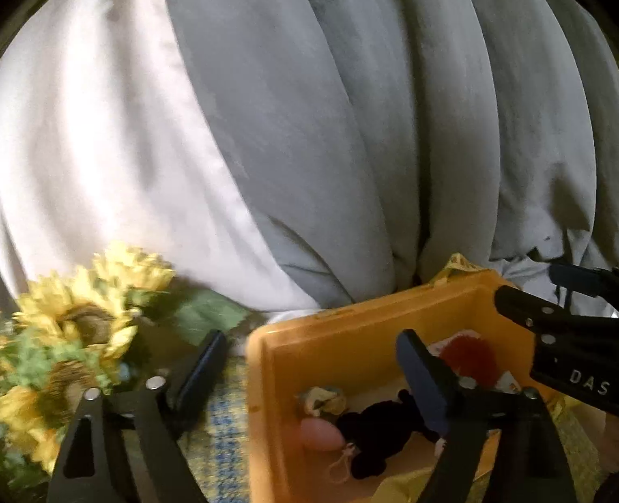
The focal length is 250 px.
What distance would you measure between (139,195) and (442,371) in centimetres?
28.1

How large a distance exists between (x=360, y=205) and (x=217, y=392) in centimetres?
29.7

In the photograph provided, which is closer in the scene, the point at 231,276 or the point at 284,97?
the point at 284,97

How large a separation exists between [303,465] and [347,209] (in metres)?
0.266

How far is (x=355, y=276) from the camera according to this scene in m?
0.290

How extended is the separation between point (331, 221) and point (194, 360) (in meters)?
0.192

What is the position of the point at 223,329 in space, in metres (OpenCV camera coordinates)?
(-0.093, 0.083, 0.248)

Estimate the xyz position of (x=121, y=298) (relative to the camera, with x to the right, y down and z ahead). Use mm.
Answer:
(-148, 35, 152)

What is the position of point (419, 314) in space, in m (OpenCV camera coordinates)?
(0.119, 0.067, 0.246)

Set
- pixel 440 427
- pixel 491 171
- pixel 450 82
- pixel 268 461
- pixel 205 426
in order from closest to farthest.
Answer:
1. pixel 440 427
2. pixel 268 461
3. pixel 450 82
4. pixel 491 171
5. pixel 205 426

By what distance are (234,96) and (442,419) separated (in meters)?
0.274

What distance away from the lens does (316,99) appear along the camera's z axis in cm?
18.5

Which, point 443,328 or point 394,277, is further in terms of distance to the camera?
point 394,277

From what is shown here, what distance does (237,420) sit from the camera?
10.20 inches

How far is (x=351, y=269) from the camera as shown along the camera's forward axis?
0.284 metres

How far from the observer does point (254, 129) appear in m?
0.210

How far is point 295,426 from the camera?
0.217m

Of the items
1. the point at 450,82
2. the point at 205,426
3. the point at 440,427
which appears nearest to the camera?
the point at 440,427

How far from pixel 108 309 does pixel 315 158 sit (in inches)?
8.50

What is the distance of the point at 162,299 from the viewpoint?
237 mm

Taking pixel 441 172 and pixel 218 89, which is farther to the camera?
pixel 441 172

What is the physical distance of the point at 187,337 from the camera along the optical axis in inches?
8.24

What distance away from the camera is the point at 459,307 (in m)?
0.255
